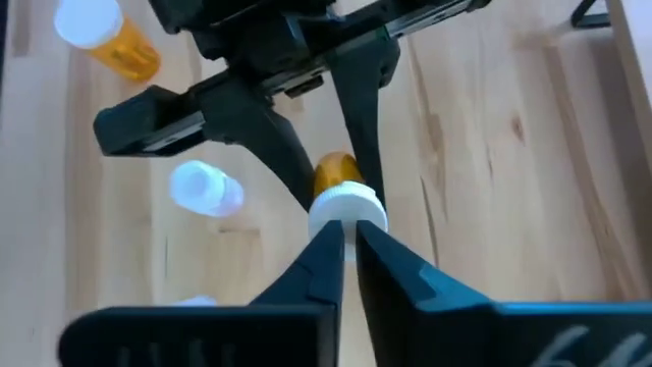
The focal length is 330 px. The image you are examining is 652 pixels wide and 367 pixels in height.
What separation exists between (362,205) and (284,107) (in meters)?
0.20

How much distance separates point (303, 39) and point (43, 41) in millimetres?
335

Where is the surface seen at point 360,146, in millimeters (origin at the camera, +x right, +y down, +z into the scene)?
(12, -15, 125)

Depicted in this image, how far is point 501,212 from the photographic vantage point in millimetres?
261

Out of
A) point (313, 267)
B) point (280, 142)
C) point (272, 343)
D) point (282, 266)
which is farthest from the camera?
point (282, 266)

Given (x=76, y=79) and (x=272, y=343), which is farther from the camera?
(x=76, y=79)

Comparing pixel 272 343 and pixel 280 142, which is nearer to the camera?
pixel 272 343

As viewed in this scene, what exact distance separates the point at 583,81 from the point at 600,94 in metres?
0.02

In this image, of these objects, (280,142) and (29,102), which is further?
(29,102)

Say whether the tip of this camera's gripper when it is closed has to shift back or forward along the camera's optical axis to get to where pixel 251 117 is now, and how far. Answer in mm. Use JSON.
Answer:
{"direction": "forward", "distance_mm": 25}

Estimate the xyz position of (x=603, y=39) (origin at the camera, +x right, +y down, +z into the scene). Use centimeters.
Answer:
(23.9, -12.7, 28.4)

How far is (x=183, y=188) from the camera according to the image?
0.21 m

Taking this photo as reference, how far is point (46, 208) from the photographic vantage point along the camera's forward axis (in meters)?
0.28

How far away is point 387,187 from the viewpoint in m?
0.27

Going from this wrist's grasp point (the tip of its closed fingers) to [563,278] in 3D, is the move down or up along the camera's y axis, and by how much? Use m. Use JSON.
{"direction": "down", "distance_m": 0.052}

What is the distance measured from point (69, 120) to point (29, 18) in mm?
121

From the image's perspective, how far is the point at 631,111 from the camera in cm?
27.2

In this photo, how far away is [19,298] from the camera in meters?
0.27

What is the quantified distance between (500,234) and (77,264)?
0.34 m

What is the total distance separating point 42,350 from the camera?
258 mm

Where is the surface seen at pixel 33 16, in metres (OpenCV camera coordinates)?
(-0.287, -0.165, 0.321)

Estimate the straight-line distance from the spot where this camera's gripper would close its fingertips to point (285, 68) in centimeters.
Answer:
7.4

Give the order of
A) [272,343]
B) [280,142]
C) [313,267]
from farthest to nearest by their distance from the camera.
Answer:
[280,142], [313,267], [272,343]

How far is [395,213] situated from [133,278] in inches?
8.57

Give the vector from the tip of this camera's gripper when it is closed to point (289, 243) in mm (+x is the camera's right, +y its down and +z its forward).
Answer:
(-40, 27, 156)

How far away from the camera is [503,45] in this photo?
0.29 m

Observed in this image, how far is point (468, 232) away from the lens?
26.0 cm
